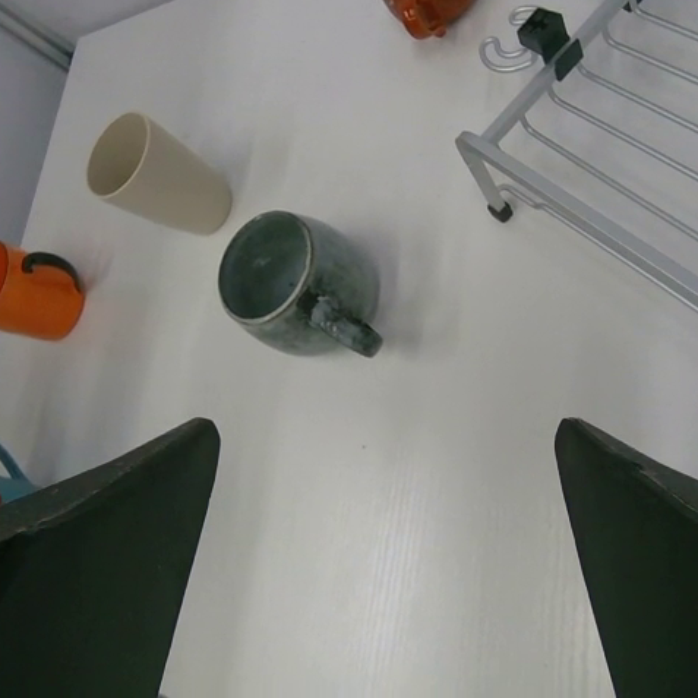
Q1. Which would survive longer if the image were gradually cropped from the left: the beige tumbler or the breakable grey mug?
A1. The breakable grey mug.

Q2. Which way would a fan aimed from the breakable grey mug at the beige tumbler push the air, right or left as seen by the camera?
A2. Left.

